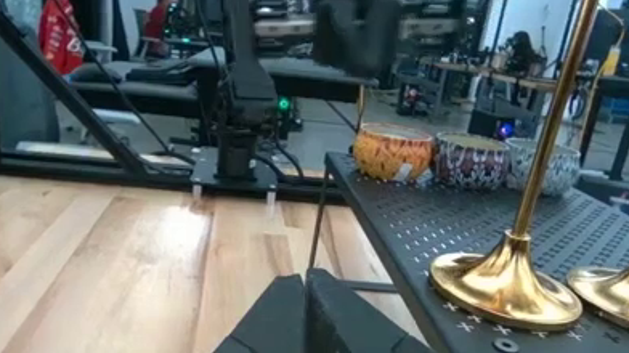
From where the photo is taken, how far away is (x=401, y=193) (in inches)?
15.94

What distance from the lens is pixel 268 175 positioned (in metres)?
0.79

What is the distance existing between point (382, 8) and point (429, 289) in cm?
27.2

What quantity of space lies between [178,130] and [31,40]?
24.67 inches

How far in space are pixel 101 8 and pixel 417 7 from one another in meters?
2.30

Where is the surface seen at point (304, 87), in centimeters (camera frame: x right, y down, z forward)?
(-2.9, -21.4, 127.8)

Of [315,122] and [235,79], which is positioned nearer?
[235,79]

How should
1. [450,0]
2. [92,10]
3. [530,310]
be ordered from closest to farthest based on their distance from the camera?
1. [530,310]
2. [450,0]
3. [92,10]

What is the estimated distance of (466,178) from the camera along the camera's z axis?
0.44m

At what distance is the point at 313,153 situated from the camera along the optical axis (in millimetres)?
980

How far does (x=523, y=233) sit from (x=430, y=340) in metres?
0.08

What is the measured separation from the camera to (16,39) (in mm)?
652

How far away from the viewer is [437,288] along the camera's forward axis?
0.804ft

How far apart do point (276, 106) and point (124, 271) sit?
33.3 cm

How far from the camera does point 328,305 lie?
8.8cm

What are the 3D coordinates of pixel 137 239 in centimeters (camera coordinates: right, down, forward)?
(-20.0, 7.1, 56.6)

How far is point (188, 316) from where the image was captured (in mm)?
433

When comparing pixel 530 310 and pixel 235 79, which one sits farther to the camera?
pixel 235 79

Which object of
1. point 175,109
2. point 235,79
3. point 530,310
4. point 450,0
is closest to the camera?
point 530,310

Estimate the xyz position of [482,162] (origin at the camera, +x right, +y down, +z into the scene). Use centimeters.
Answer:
(13.6, -1.1, 44.4)

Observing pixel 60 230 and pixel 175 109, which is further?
pixel 175 109

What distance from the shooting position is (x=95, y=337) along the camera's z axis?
386mm

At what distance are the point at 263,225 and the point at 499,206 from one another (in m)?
0.32
